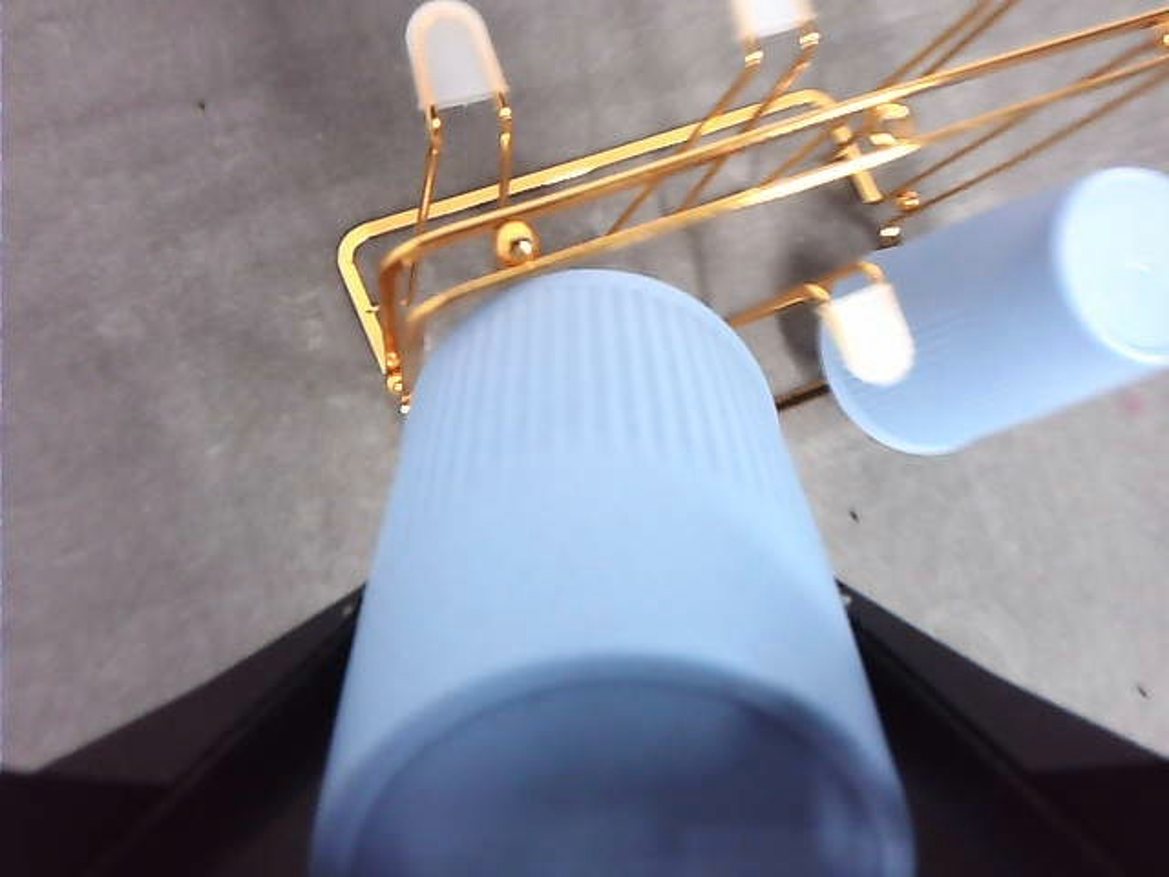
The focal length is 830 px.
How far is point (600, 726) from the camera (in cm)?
7.3
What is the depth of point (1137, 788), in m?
0.064
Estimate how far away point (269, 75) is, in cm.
33.1
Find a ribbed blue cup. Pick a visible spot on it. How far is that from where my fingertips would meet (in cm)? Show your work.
Where the fingertips would meet: at (597, 607), depth ≈ 13.3 cm
Ribbed blue cup: at (1032, 300), depth ≈ 23.6 cm
Ahead = object depth - fingertip depth = 23.6 - 13.3 = 10.3 cm
Right of the fingertips ≈ 12.3 cm
Down from the fingertips ≈ -6.6 cm
Straight-line distance = sqrt(ahead^2 + right^2 + down^2) = sqrt(10.3^2 + 12.3^2 + (-6.6)^2) = 17.3 cm
